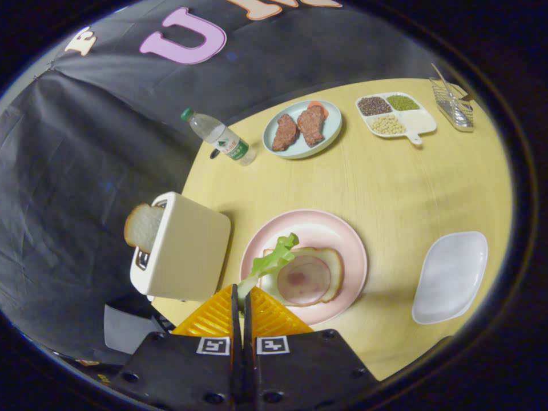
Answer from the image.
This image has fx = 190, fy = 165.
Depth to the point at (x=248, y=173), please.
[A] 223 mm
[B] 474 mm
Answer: B
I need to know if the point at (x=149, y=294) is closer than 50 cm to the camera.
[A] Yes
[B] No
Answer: A
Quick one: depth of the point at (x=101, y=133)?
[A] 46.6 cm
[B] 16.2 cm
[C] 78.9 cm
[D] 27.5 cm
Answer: A
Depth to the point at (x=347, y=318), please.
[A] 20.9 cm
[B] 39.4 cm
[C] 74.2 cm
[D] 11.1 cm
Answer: A
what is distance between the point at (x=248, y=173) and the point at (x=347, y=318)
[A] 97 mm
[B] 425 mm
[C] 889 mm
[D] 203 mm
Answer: B
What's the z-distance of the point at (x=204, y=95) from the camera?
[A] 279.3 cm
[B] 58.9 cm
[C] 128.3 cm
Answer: B
